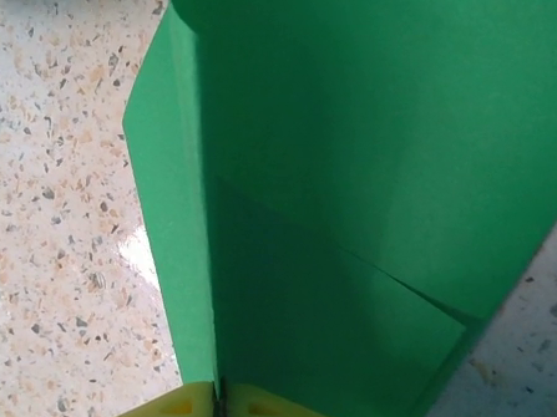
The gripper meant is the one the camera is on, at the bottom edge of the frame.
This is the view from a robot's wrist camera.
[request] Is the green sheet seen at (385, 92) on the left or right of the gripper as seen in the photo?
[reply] right
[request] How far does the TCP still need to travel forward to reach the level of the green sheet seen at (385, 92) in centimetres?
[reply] 2.9cm
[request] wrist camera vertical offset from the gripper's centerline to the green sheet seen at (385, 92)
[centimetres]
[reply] up: 5.4cm
